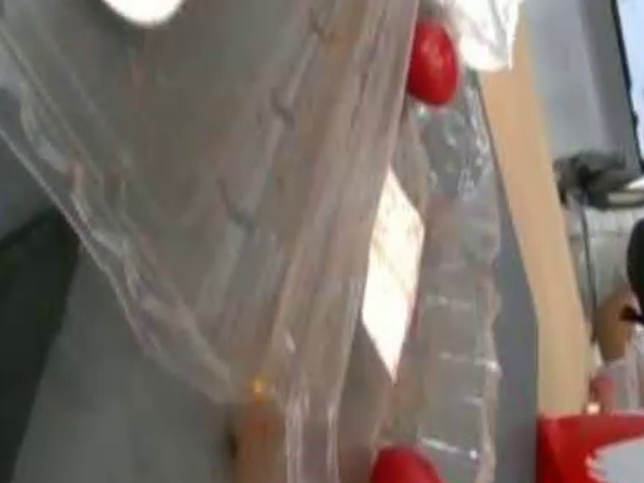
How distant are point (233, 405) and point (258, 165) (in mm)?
50

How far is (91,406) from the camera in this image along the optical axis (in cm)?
12.7

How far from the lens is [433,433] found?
0.228 m

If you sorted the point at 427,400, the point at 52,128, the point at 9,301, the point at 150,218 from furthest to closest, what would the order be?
the point at 427,400 > the point at 150,218 > the point at 52,128 > the point at 9,301

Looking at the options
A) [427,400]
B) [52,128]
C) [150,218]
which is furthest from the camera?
[427,400]

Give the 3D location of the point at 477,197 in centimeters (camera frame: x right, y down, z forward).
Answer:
(6.4, -1.4, 29.8)

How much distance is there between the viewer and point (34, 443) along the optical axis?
11.4 centimetres

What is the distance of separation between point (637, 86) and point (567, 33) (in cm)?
36.4

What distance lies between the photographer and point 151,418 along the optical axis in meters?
0.141

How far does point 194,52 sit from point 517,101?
0.492 metres

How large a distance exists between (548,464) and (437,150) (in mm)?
233

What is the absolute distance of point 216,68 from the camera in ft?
0.579

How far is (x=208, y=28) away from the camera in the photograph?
175 millimetres

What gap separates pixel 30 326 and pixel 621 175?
2518mm

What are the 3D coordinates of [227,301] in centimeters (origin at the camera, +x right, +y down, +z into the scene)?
(-2.2, 1.0, 16.6)

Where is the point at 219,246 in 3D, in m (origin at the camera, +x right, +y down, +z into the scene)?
(-0.024, 0.001, 0.168)

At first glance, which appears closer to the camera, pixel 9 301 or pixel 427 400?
pixel 9 301

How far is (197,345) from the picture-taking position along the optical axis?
0.508 ft

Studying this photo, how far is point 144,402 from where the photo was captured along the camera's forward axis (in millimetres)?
139

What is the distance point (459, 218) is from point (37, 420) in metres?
0.201

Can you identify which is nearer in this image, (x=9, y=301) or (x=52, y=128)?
(x=9, y=301)

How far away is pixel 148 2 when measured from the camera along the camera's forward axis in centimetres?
15.2
